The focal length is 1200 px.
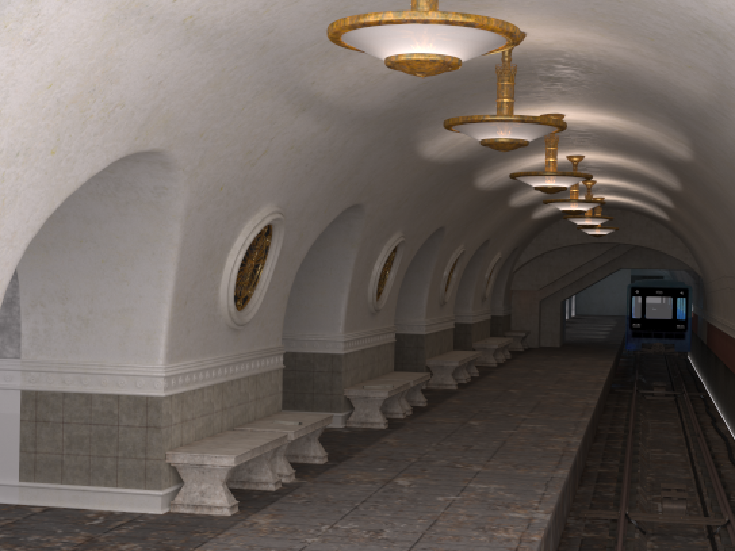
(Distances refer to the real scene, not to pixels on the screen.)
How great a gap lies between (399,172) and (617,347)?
23.3m

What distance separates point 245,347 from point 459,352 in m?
12.5

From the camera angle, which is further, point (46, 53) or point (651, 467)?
point (651, 467)

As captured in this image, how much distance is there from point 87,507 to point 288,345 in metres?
6.11

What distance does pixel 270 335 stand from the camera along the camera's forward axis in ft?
41.7

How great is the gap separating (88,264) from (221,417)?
216 centimetres

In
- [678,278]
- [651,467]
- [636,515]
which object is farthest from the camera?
[678,278]

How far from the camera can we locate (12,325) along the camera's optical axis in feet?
33.6

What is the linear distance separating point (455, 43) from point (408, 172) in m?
8.99

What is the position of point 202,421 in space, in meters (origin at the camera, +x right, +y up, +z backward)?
(-1.49, -1.32, -10.82)

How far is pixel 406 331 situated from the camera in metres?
21.7

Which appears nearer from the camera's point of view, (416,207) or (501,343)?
(416,207)

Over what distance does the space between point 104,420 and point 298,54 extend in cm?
352

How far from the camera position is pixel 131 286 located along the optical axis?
9953mm

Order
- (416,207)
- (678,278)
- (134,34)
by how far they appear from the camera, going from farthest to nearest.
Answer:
(678,278) → (416,207) → (134,34)

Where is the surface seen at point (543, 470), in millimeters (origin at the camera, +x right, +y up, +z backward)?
(1858, -2057, -12605)

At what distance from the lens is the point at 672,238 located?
32.8m

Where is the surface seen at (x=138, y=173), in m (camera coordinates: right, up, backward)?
(-1.73, 0.77, -9.13)

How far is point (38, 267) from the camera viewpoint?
1009 centimetres

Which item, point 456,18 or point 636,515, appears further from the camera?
point 636,515

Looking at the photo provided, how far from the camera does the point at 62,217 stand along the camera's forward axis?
32.0 ft

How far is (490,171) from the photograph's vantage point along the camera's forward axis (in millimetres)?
18660

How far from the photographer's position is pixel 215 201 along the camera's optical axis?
1000 cm
